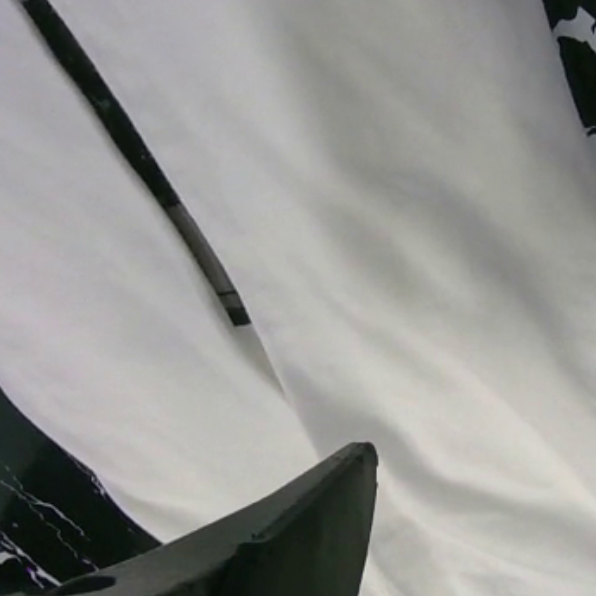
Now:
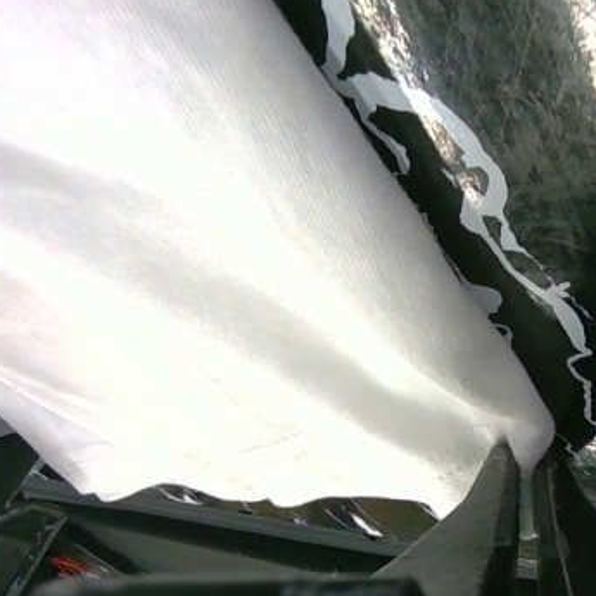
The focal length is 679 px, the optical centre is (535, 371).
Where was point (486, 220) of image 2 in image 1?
out of view
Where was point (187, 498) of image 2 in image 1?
out of view
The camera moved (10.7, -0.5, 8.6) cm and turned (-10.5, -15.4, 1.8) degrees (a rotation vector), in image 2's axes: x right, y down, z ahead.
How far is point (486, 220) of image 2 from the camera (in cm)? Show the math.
Same point in image 1: out of view, so can't triangulate
Estimated depth ≈ 10.5 cm
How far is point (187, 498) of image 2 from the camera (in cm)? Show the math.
Same point in image 1: out of view, so can't triangulate
Estimated depth ≈ 29.5 cm
